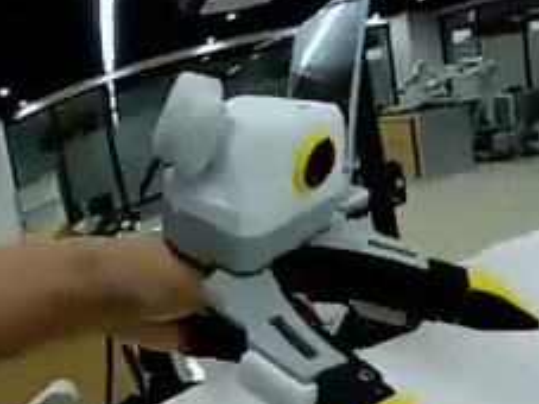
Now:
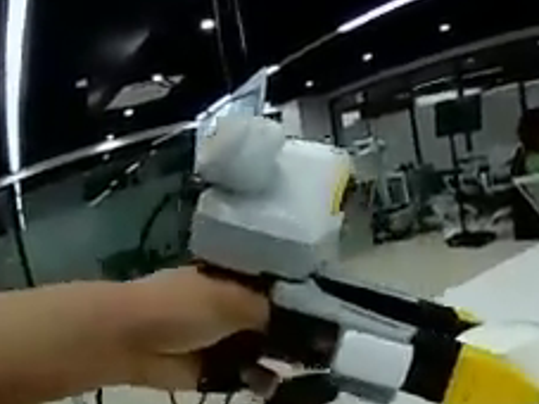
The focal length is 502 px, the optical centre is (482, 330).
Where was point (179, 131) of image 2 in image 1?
[281, 37]
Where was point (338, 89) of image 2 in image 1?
[450, 6]
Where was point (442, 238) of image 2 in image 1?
out of view
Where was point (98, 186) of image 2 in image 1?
hidden
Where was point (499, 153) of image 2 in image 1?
out of view
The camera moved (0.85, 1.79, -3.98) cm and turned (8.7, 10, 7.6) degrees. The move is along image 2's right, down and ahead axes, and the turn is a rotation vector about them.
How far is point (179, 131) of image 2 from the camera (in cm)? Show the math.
Same point in image 1: (281, 37)
Lens distortion: too large to triangulate
Depth by eye ≈ 473.4 cm
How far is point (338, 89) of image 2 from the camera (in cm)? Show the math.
Same point in image 1: (450, 6)
Lens distortion: too large to triangulate
Depth by eye ≈ 487.0 cm
